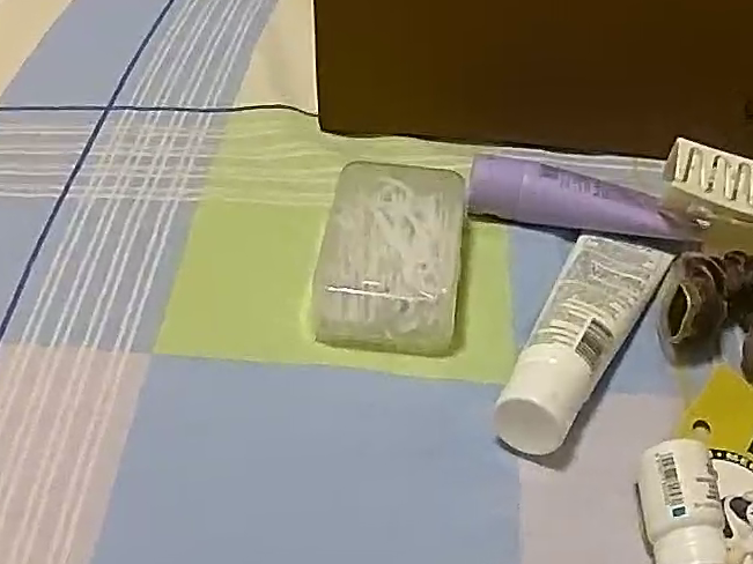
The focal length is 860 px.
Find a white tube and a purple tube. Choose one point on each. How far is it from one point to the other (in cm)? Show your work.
White tube: at (605, 287), depth: about 35.1 cm
Purple tube: at (529, 193), depth: about 37.8 cm
Offset across the image: about 5.3 cm
Depth offset = 37.8 - 35.1 = 2.7 cm
Total distance = sqrt(offset across the image^2 + depth offset^2) = sqrt(5.3^2 + 2.7^2) = 5.9 cm
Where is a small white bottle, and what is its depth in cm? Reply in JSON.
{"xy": [676, 480], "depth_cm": 28.0}
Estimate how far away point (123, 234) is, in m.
0.382
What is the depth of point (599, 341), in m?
0.324
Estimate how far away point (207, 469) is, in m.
0.307
